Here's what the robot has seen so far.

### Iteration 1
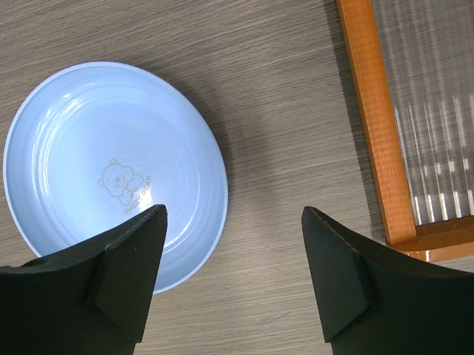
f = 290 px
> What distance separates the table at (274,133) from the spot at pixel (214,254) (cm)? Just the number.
12.2
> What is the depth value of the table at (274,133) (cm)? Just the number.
24.0
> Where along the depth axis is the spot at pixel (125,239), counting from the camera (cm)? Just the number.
9.6

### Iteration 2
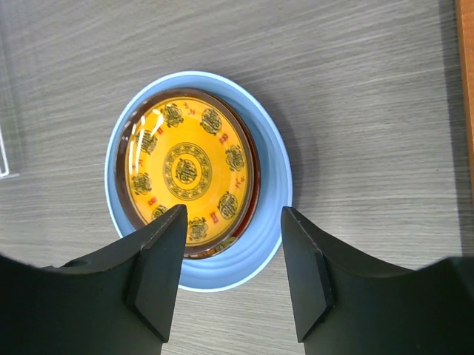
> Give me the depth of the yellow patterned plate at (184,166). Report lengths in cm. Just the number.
27.1
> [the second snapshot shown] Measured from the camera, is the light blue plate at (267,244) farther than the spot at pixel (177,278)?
Yes
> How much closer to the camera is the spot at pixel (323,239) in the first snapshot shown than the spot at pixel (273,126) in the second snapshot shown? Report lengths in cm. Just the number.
10.6
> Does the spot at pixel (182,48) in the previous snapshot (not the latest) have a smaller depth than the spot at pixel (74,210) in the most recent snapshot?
Yes
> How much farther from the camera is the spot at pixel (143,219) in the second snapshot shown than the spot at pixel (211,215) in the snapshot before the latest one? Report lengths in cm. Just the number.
5.0
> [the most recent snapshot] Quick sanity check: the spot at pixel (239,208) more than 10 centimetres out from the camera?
Yes
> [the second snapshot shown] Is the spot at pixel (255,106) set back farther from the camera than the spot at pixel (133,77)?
No
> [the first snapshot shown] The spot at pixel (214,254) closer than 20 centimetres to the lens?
No
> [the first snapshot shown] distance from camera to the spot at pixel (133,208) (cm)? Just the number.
26.2
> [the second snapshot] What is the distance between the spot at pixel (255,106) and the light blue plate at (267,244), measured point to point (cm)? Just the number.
11.5
